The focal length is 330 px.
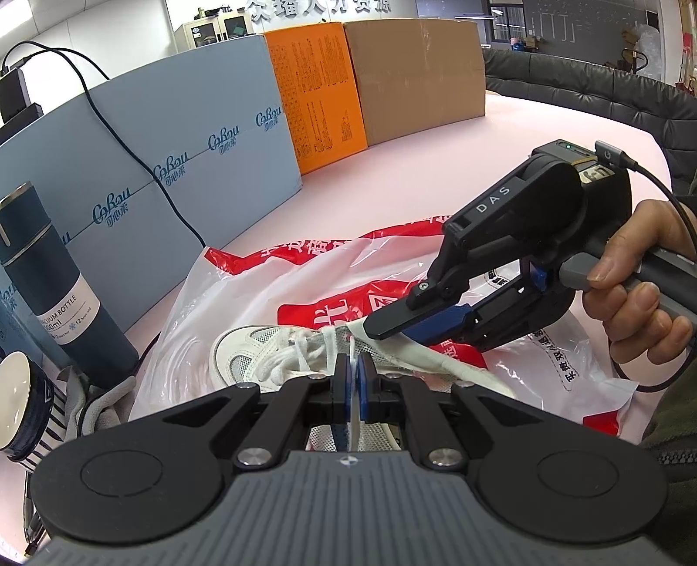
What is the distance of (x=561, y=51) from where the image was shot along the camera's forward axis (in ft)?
12.914

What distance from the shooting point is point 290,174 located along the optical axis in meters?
0.513

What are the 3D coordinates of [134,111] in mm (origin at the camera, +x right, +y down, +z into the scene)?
(-245, -197, 273)

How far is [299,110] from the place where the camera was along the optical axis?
0.535 m

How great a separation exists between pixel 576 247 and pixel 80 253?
1.458ft

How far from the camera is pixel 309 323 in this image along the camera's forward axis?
0.298 m

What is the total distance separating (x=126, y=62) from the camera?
7.540ft

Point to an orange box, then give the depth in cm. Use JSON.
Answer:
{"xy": [317, 96], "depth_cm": 53.7}

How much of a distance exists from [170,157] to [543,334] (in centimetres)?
43.4

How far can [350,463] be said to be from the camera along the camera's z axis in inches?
2.27

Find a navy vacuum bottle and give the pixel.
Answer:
(57,284)

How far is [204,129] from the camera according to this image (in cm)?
35.9

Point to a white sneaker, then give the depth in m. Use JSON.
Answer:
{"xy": [248, 348], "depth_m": 0.224}

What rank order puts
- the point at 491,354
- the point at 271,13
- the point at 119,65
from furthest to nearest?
1. the point at 271,13
2. the point at 119,65
3. the point at 491,354

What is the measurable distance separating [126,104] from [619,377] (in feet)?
1.783

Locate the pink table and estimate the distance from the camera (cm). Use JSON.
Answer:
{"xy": [414, 173], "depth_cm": 52.4}

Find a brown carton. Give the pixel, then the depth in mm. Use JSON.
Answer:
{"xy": [419, 73], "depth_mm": 618}

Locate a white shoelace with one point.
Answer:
(354, 409)

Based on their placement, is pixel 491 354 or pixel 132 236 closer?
pixel 491 354

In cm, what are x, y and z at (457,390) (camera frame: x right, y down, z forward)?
(3.2, 3.2, 9.0)

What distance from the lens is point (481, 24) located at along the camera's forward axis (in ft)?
15.114

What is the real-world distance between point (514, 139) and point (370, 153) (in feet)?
1.082

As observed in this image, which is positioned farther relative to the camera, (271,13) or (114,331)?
(271,13)
